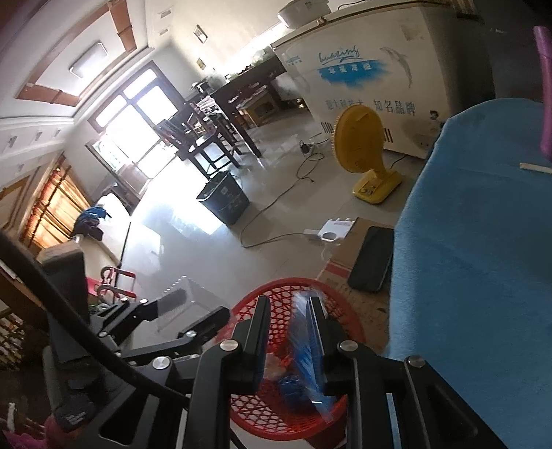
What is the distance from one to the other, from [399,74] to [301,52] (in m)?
0.611

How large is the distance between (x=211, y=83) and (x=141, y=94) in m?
1.740

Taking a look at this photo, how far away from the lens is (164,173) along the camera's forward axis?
4.693m

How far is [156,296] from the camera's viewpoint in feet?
5.258

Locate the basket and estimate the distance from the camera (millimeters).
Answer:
(281, 417), 244 millimeters

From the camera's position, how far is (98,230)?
7.549ft

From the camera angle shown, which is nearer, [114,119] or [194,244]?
[194,244]

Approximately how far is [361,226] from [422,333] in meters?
0.340

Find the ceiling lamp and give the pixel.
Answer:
[87, 62]

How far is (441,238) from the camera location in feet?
0.609

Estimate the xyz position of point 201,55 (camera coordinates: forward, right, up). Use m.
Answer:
(3.409, -1.508, 3.415)

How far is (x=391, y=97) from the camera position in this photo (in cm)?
83.7

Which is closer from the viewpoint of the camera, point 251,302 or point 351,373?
point 351,373

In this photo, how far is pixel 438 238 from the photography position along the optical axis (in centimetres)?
18.8

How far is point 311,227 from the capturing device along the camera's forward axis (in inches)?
45.55

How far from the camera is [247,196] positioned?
173.8 centimetres

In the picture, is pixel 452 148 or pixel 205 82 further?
pixel 205 82

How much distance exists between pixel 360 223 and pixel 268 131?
7.957ft

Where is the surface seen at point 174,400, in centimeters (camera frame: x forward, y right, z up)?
(4.9, -3.2, -5.3)
